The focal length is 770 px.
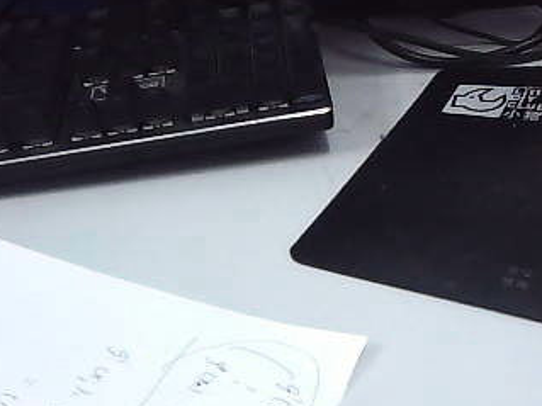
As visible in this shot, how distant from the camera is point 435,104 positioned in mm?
443

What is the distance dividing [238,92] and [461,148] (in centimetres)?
11.8

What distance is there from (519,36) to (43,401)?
376mm

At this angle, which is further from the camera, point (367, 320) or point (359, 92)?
point (359, 92)

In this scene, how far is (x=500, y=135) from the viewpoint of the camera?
1.324 feet

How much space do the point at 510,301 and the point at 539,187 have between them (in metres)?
0.08

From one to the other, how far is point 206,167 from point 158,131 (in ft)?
0.11

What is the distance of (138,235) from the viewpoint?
37.3 centimetres

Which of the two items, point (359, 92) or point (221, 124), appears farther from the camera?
point (359, 92)

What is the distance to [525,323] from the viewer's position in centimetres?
29.0

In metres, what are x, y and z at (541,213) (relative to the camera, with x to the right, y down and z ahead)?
(0.121, 0.005, 0.343)

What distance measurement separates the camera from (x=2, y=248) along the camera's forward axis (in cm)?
37.8

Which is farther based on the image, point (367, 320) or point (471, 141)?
point (471, 141)

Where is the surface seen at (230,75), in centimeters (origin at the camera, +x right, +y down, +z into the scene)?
(-2.1, -6.7, 41.6)

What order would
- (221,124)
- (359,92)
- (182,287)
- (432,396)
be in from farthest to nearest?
(359,92), (221,124), (182,287), (432,396)

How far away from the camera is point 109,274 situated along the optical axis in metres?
0.35

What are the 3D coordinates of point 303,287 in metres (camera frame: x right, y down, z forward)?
(0.014, 0.036, 0.324)

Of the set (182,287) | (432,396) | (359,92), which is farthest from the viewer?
(359,92)

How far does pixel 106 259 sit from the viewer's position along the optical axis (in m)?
0.36

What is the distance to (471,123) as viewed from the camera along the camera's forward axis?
418mm

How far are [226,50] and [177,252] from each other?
0.445 feet

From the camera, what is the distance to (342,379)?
277mm

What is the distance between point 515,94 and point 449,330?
0.644 ft
